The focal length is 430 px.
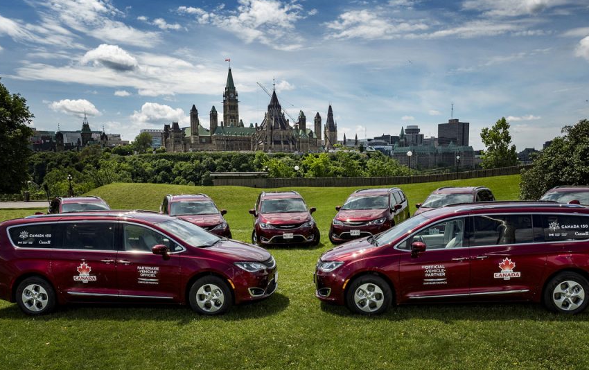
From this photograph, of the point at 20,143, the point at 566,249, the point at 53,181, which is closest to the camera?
the point at 566,249

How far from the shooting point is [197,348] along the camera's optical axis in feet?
20.3

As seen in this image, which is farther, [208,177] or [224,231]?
[208,177]

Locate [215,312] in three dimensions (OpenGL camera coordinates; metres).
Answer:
(-1.35, -2.18, -7.46)

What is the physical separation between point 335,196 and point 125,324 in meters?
32.4

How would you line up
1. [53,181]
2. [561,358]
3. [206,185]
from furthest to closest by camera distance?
[53,181] → [206,185] → [561,358]

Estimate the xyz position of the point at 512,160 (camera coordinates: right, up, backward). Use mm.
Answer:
(28719, 3226, -56109)

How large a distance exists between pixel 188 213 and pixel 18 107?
90.3 ft

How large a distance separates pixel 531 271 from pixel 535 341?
1454 mm

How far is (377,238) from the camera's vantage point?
8212 millimetres

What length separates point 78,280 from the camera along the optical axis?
306 inches

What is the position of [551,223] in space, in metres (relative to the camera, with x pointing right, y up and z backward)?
(4.33, -0.65, -7.14)

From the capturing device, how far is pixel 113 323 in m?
7.25

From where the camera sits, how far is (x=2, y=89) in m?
34.3

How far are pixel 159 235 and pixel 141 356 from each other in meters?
2.32

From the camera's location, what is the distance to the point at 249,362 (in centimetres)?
570

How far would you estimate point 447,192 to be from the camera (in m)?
15.5

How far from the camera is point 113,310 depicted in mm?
7942

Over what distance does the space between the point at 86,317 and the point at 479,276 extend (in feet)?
22.0

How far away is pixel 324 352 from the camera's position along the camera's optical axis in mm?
5892

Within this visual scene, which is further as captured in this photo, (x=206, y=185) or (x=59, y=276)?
(x=206, y=185)

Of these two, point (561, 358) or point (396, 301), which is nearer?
point (561, 358)

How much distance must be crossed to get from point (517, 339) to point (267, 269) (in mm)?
4136
